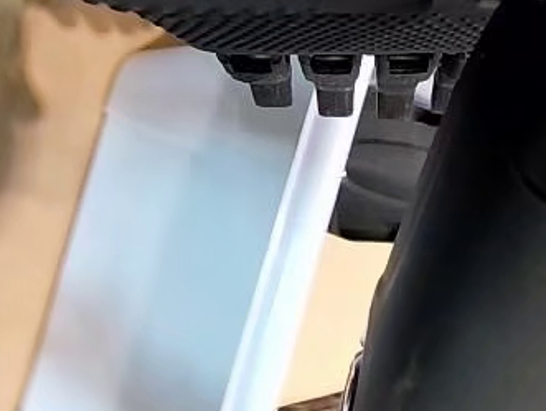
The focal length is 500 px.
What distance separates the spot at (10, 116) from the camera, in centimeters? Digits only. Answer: 50.1
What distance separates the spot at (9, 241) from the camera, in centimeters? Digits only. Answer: 53.7
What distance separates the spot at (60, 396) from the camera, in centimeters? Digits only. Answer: 50.6
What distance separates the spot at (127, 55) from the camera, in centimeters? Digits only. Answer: 54.3
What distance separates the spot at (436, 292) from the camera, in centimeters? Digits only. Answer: 7.2
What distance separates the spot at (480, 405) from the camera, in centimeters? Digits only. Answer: 7.5
